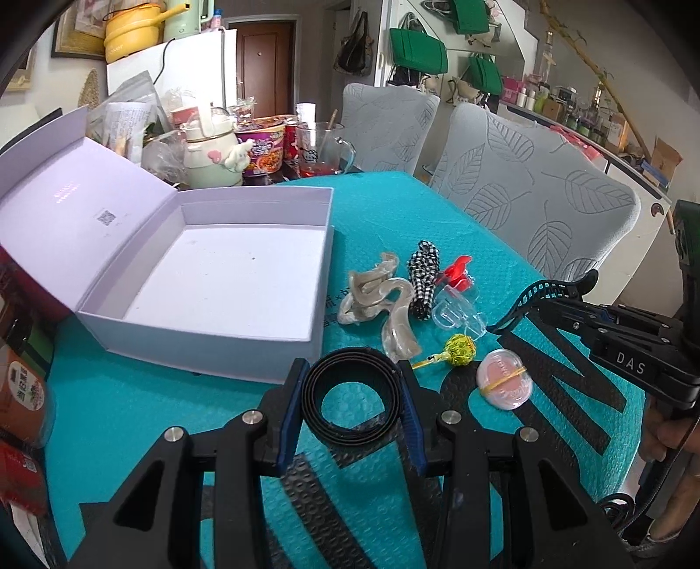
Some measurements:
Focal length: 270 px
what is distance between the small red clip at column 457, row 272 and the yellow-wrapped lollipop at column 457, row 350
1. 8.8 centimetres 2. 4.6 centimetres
1
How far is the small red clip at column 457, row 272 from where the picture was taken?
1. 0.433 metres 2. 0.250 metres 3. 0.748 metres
2
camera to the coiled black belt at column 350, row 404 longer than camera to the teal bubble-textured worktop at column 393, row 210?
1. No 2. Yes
1
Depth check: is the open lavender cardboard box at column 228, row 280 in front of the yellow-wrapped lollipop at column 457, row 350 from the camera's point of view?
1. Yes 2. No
2
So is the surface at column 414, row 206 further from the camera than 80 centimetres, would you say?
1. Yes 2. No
2
